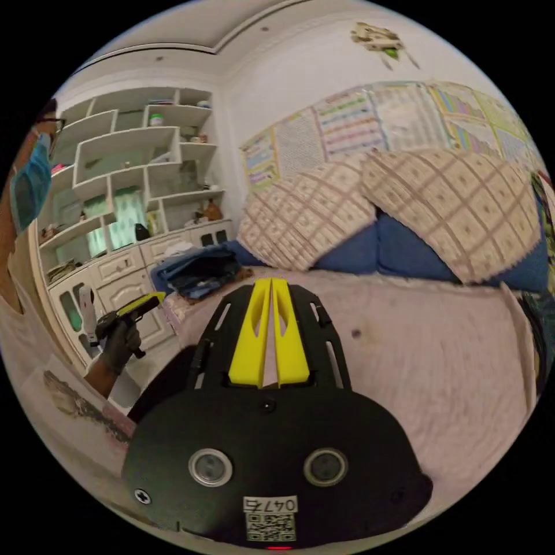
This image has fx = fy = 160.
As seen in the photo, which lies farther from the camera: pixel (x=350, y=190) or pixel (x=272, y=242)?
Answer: Pixel (x=272, y=242).
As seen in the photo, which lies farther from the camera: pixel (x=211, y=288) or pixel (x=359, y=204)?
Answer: Pixel (x=211, y=288).
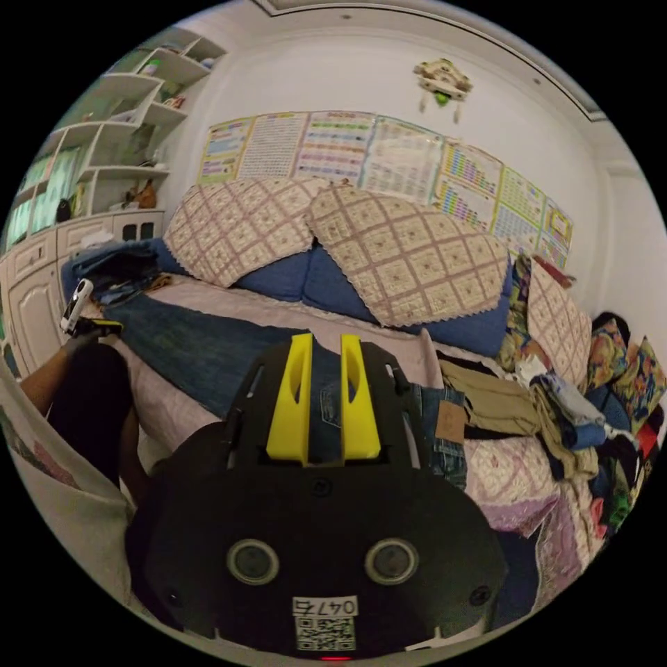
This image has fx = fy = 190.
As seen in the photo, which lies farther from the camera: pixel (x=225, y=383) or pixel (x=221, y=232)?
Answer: Pixel (x=221, y=232).
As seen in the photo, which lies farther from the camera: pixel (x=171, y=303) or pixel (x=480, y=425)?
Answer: Pixel (x=171, y=303).
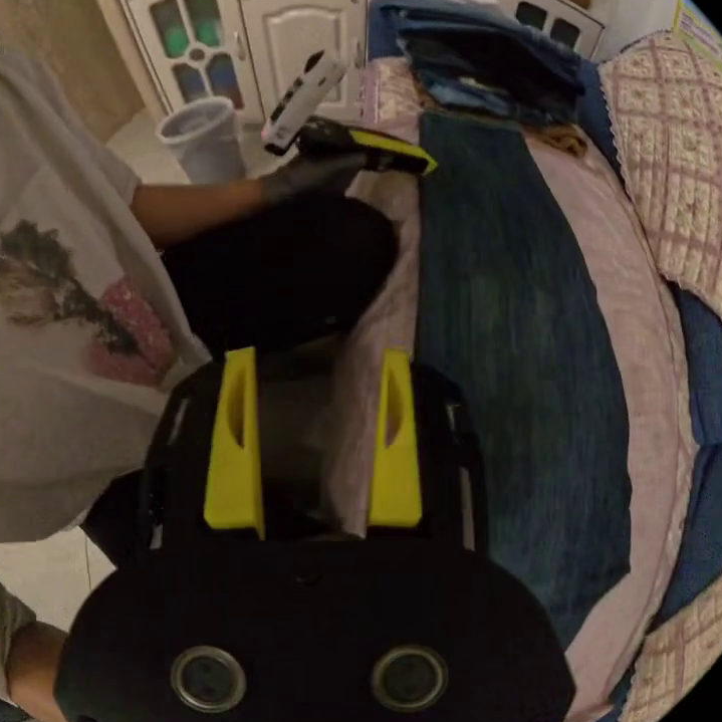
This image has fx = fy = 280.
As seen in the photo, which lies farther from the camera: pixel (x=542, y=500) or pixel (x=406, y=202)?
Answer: Pixel (x=406, y=202).
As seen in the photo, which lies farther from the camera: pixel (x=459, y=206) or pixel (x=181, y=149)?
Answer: Pixel (x=181, y=149).
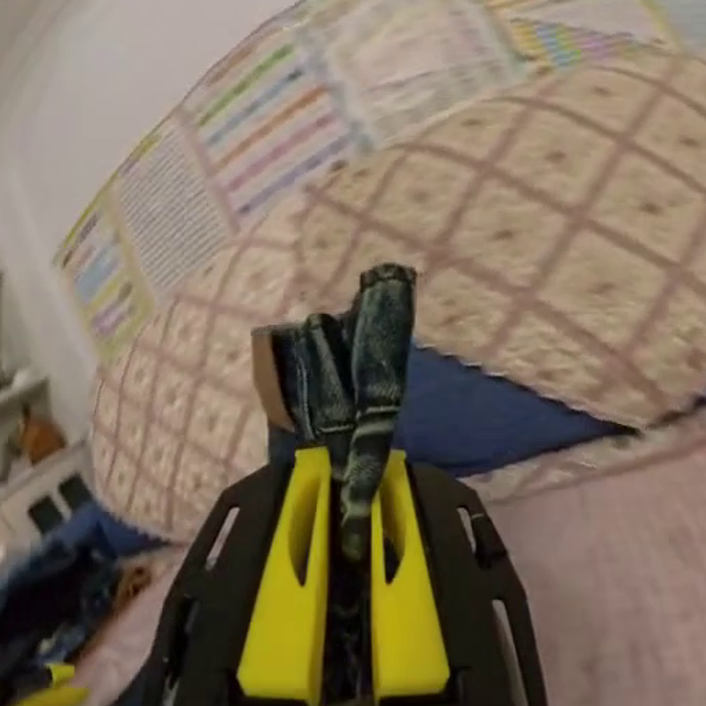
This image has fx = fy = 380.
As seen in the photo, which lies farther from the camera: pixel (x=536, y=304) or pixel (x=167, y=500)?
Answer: Pixel (x=167, y=500).
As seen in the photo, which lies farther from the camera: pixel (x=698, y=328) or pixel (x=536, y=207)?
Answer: Pixel (x=536, y=207).
